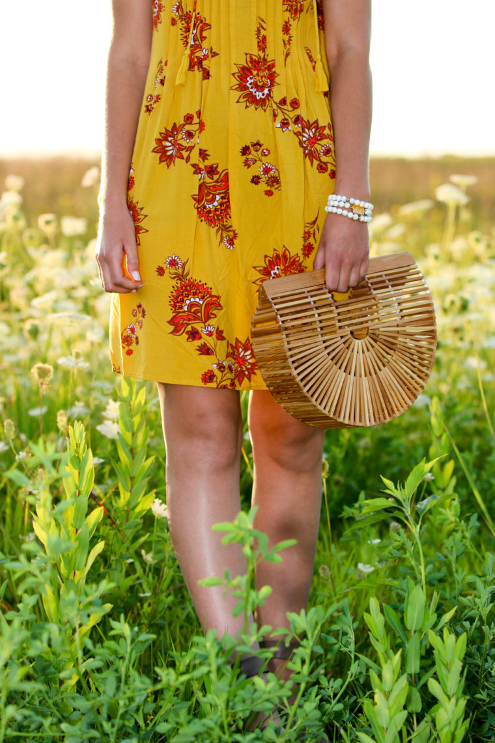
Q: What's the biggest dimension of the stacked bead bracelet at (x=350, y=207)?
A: close to 0.08m
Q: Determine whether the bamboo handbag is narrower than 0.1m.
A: No.
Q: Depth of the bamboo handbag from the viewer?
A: 1.98m, roughly.
